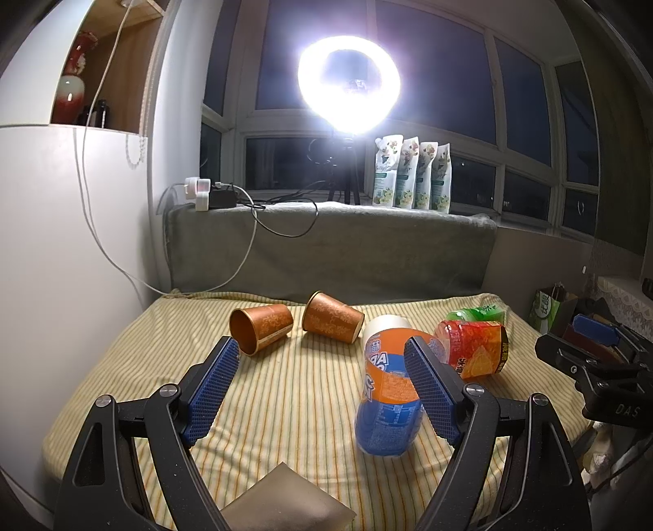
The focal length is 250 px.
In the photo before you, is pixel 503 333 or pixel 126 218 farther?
pixel 126 218

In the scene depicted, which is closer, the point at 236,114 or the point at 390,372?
the point at 390,372

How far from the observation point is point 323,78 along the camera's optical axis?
50.8cm

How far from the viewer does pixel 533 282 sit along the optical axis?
2.017ft

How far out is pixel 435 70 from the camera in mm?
1048

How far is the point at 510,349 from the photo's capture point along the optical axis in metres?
0.343

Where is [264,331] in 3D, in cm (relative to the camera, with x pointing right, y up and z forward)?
(-8.2, -8.4, 34.4)

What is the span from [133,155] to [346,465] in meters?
0.663

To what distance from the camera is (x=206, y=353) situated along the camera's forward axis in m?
0.345

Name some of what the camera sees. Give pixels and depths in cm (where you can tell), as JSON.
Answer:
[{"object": "striped cloth", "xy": [298, 392], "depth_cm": 28.9}, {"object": "orange-and-blue plastic cup", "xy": [388, 404], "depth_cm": 16.8}, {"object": "white wall", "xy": [61, 266]}]

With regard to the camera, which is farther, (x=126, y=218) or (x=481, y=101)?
(x=481, y=101)

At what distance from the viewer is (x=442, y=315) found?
473 millimetres

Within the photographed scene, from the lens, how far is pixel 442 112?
3.756ft

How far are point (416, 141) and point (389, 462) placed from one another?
2.458 feet

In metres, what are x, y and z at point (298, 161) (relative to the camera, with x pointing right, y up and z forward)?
(-0.127, 0.585, 1.241)

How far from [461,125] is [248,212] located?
1422mm

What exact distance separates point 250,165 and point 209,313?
1.028 m

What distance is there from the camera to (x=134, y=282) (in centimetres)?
45.4
